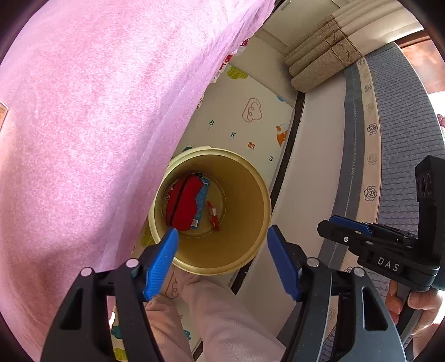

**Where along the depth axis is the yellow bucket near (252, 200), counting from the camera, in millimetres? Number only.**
468

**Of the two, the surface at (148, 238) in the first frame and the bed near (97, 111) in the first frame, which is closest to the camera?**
bed near (97, 111) in the first frame

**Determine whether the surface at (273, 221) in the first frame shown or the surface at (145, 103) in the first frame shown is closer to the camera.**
surface at (145, 103) in the first frame shown

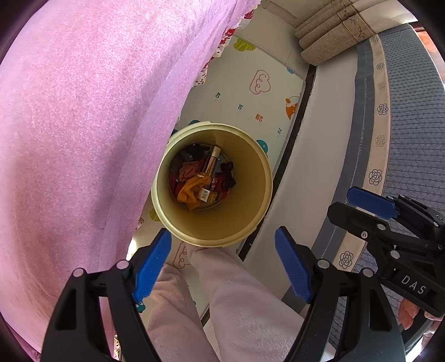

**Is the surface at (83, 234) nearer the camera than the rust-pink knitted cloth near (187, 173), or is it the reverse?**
surface at (83, 234)

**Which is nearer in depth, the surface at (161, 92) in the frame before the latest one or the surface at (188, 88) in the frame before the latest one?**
surface at (161, 92) in the frame before the latest one

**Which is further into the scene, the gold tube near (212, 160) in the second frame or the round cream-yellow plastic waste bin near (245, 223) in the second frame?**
gold tube

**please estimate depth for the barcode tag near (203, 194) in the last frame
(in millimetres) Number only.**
512

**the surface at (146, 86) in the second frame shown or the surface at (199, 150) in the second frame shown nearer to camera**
surface at (146, 86) in the second frame shown

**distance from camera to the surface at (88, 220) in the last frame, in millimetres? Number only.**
124

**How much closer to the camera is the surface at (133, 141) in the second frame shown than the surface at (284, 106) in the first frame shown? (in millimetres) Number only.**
620

